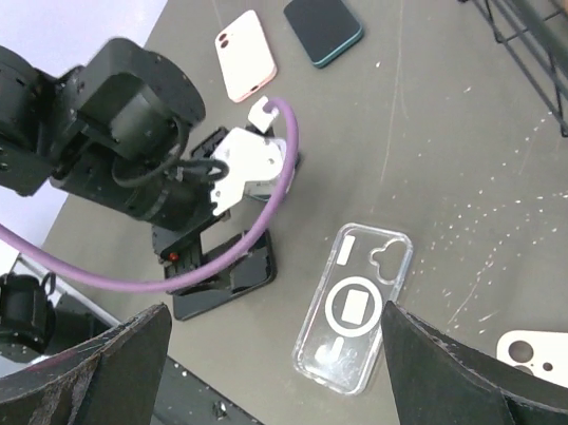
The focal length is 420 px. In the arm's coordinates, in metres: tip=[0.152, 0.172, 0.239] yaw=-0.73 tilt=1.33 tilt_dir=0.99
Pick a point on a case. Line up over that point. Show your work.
Case: pixel (339, 343)
Where the gripper would land: (428, 382)
Offset right in the image ≈ -0.076 m
Offset up in the image ≈ 0.041 m
Image right, in the arm's axes = (cos(yaw), sin(yaw)) = (cos(-0.73), sin(-0.73)) = (0.745, -0.667)
Image up, in the arm's axes = (-sin(yaw), cos(yaw)) = (0.667, 0.745)
Move = offset right × image right + offset up × image up = -0.076 × (0.745, -0.667) + 0.041 × (0.667, 0.745) = (-0.029, 0.081) m
New position = tip + move = (0.152, 0.172) + (-0.029, 0.081) = (0.123, 0.253) m
Distance to move = √((-0.029)² + 0.081²) = 0.086 m
Lined up to begin with (within 0.02 m)? 0.086 ≥ 0.02, so no
